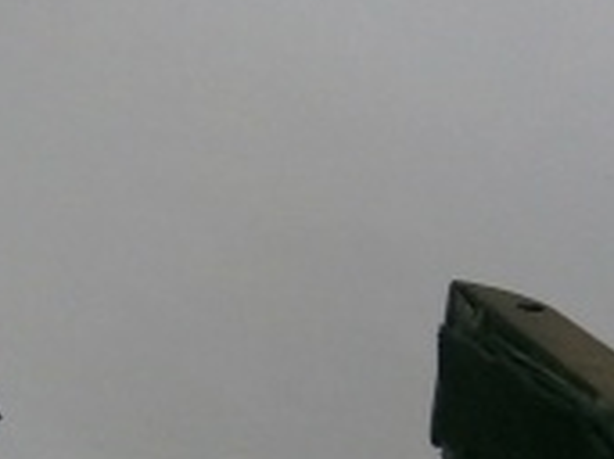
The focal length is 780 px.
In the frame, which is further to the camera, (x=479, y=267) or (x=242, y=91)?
(x=242, y=91)

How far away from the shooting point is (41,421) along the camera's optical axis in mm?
224

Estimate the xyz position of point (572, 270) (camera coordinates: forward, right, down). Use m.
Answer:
(0.287, 0.088, 0.015)

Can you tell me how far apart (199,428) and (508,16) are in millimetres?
247

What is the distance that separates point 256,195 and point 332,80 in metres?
0.074

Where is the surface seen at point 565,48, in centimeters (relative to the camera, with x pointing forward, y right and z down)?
(36.9, 10.7, -7.6)

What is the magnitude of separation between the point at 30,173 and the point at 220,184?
0.073 metres

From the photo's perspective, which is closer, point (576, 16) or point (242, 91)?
point (242, 91)

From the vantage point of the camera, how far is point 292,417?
23.6 centimetres

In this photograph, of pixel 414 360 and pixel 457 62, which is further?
pixel 457 62

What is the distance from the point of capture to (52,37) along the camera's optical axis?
345mm

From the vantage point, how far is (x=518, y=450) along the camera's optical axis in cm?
8.8

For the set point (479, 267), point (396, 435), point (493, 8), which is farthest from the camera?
point (493, 8)

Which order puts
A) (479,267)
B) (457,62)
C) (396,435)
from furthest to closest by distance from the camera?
(457,62), (479,267), (396,435)

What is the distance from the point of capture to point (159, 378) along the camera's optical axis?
23.9cm

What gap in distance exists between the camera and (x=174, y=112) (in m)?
0.319

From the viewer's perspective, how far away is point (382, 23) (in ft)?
1.218

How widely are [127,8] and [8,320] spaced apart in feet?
0.587

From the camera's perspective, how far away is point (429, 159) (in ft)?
1.037

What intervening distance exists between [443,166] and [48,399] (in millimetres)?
172

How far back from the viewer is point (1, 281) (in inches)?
10.05

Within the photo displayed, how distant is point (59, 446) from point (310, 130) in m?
0.162

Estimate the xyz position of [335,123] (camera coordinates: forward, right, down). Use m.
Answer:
(0.325, 0.010, -0.042)
